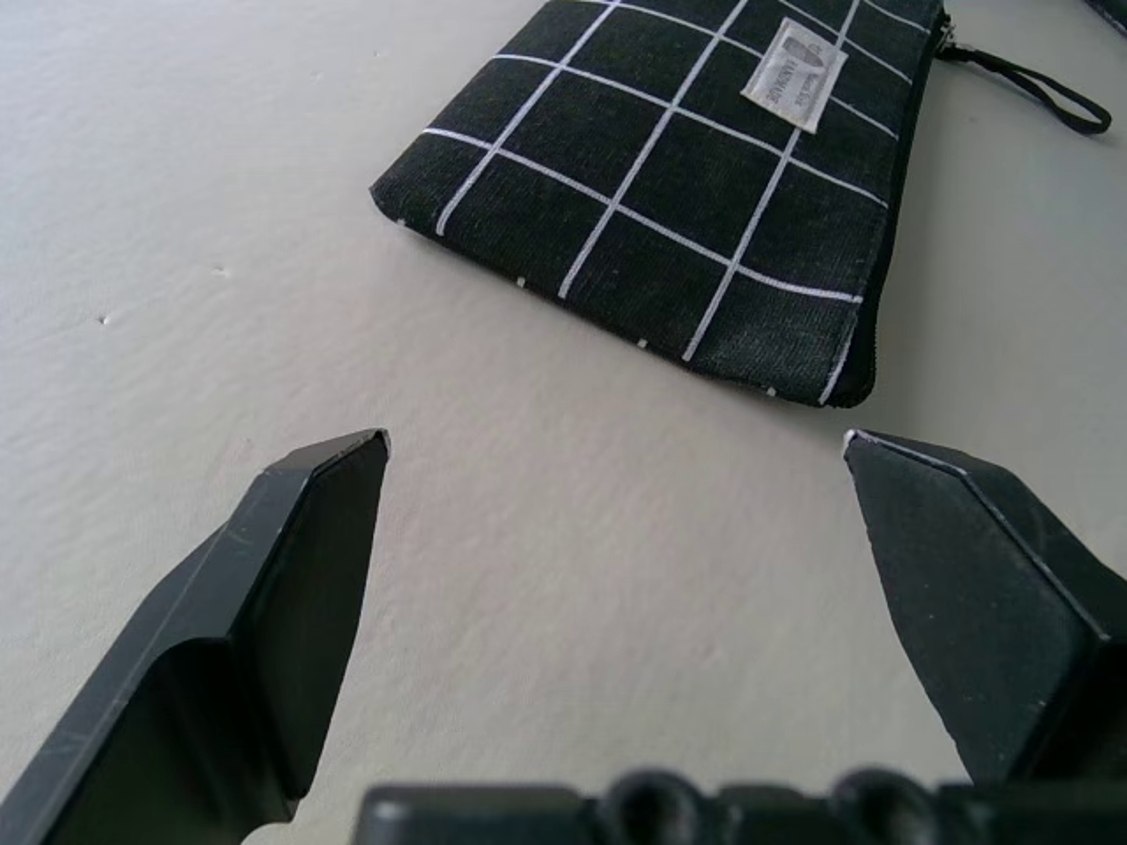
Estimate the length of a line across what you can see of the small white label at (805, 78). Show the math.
Real size ≈ 2.5 cm
Opposite edges: (764, 56), (829, 92)
Size in the image = sqrt((829 - 764)^2 + (92 - 56)^2) = 74 px
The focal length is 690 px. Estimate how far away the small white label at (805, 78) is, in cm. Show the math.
Depth = focal length * real size / size in the image = 690 * 2.5 / 74 = 23.3 cm
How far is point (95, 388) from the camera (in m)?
0.146
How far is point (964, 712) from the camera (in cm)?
7.5
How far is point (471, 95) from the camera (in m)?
0.200
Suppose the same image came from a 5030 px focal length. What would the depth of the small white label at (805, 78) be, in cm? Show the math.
Depth = focal length * real size / size in the image = 5030 * 2.5 / 74 = 169.9 cm
